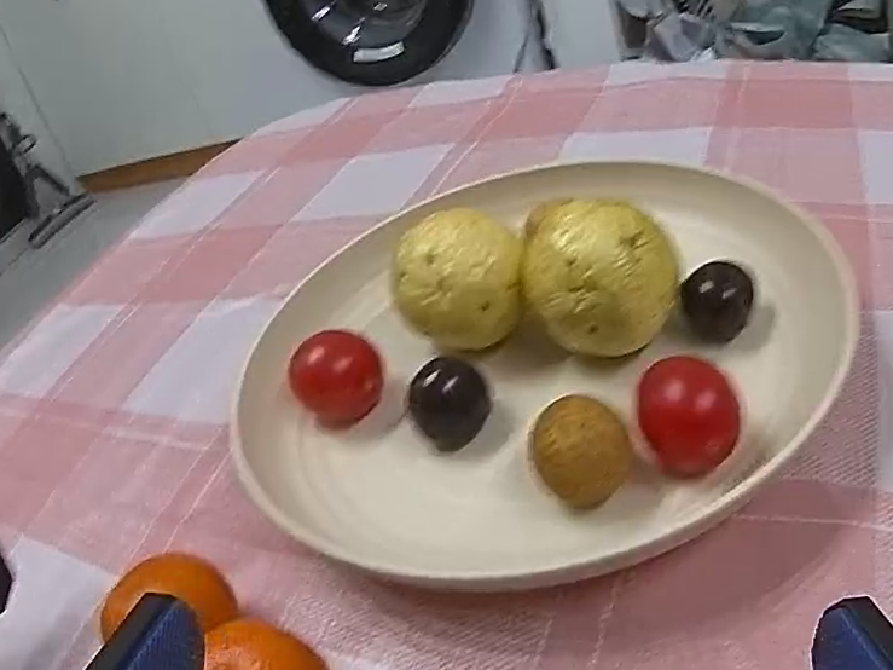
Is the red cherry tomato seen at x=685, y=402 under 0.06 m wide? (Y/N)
Y
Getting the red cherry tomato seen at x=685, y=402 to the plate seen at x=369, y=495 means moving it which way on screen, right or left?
left
